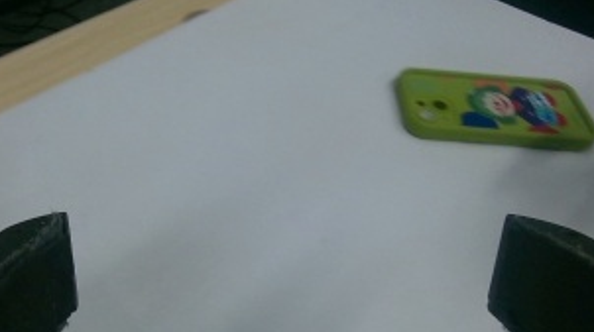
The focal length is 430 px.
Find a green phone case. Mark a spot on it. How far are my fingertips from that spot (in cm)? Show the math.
Where the fingertips would meet: at (280, 228), depth ≈ 11.4 cm
Green phone case: at (475, 107), depth ≈ 34.1 cm
Ahead = object depth − fingertip depth = 34.1 − 11.4 = 22.7 cm
Right of the fingertips ≈ 17.6 cm
Down from the fingertips ≈ -8.3 cm
Distance = √(ahead² + right² + down²) = √(22.7² + 17.6² + (-8.3)²) = 29.9 cm
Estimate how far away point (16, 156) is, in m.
0.30
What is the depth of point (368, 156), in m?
0.32
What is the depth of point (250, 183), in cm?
29.7
